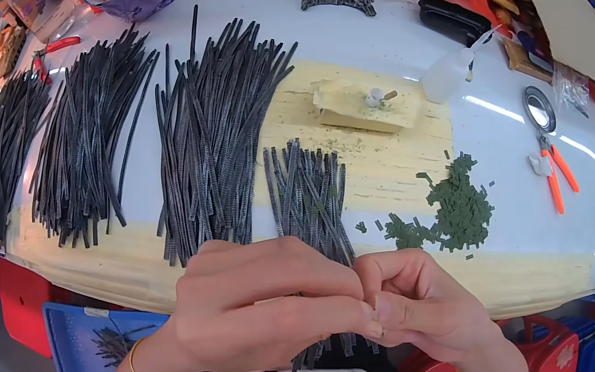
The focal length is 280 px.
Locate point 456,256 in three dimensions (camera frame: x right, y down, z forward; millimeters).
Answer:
(163, 71, 252)

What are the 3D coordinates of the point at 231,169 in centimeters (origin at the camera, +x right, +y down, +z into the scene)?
(-5.7, -1.4, 24.1)

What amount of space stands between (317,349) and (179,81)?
0.30 metres

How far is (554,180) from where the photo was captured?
27.4 centimetres

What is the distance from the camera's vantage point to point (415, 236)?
0.834 feet

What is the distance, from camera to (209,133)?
24.4 cm

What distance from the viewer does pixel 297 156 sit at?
25.4 centimetres

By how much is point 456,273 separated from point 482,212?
7.6 centimetres

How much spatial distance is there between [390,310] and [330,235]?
0.12 metres

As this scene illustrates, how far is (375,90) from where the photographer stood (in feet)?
0.77

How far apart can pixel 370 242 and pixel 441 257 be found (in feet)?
0.26

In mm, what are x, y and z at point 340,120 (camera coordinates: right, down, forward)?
(42, -65, 272)

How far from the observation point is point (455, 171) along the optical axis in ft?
0.89

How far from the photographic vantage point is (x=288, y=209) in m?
0.25

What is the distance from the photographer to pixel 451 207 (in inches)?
10.23

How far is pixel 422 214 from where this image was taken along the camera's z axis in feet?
0.85
